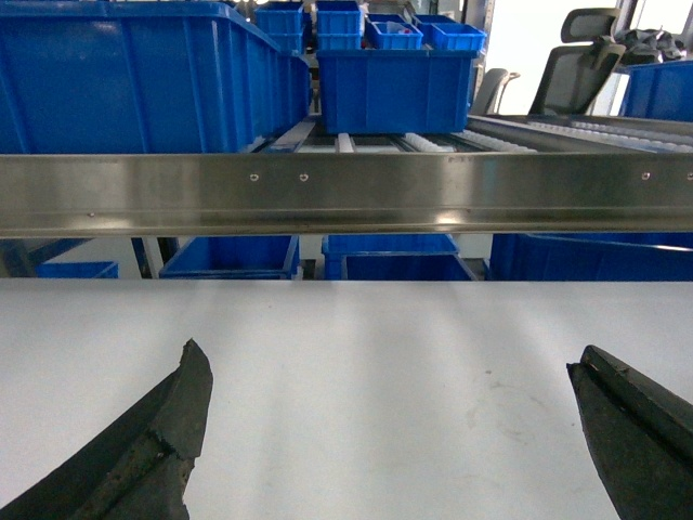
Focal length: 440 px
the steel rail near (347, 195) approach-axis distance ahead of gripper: 42 centimetres
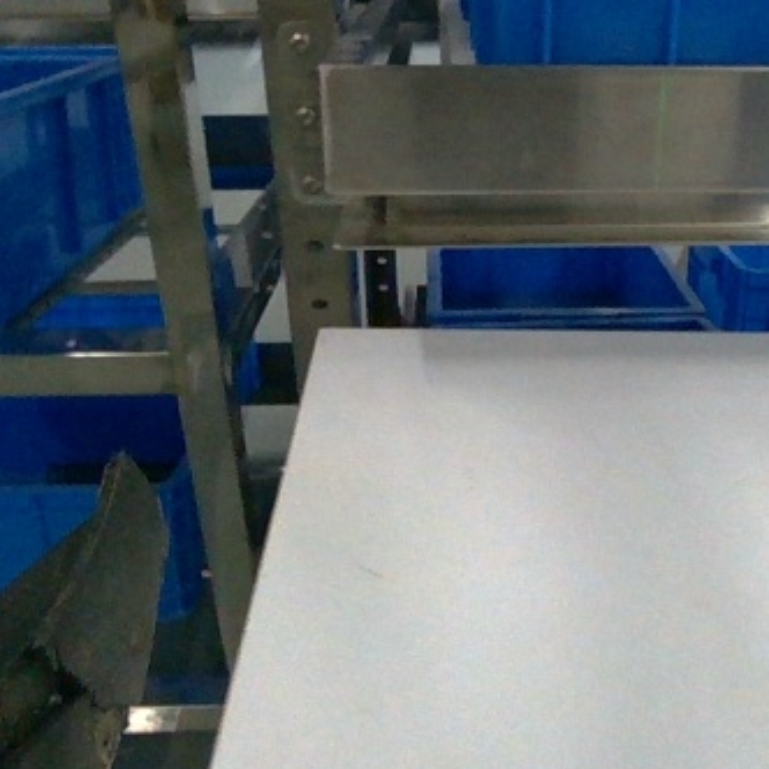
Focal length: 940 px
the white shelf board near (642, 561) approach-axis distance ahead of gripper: 24 centimetres
